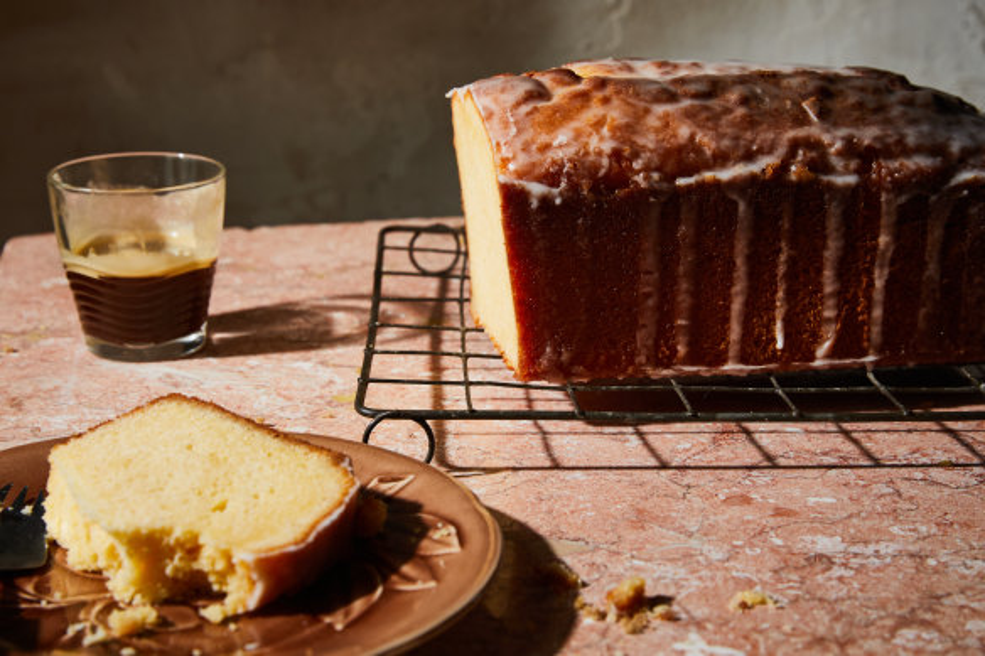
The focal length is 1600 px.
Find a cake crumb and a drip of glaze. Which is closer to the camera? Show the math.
Cake crumb: at (629, 607), depth ≈ 47.8 cm
Drip of glaze: at (739, 275), depth ≈ 61.5 cm
Compare the depths: 47.8 < 61.5
Closer to the camera: cake crumb
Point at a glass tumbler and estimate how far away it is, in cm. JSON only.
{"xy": [140, 248], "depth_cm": 67.3}
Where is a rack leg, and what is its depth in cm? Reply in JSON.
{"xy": [403, 417], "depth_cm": 55.2}
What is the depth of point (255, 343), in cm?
70.4
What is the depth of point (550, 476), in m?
0.56
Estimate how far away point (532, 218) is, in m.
0.59
